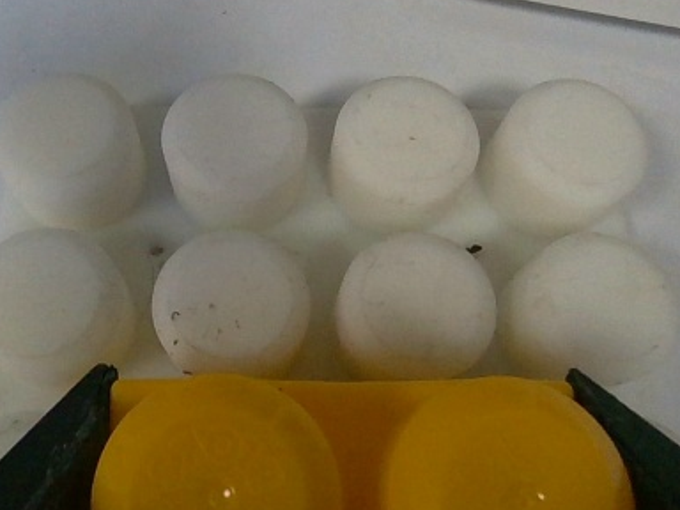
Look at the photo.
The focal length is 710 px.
The flat white square studded plate located at (x=323, y=215) — depth (mm)? A rough figure will do. Just the number.
131

Point (x=675, y=438) — depth (mm)? A rough figure will do. Just the number.
130

The small orange-yellow two-stud plastic brick located at (x=360, y=509) — depth (mm)? A rough figure will do. Just the number.
78

Point (x=588, y=473) — depth (mm)? A rough figure will do. Just the number.
73

Point (x=631, y=337) — depth (mm)? A rough figure will do. Just the number.
112

Point (x=441, y=363) — depth (mm)? A rough figure will do. Just the number.
107

Is point (x=25, y=351) nearer than 47 millimeters to the camera or not? (Y/N)
N

How much farther away does point (x=370, y=75) sit than point (x=406, y=367) (mm)? A rough figure will do. Just the number.
42

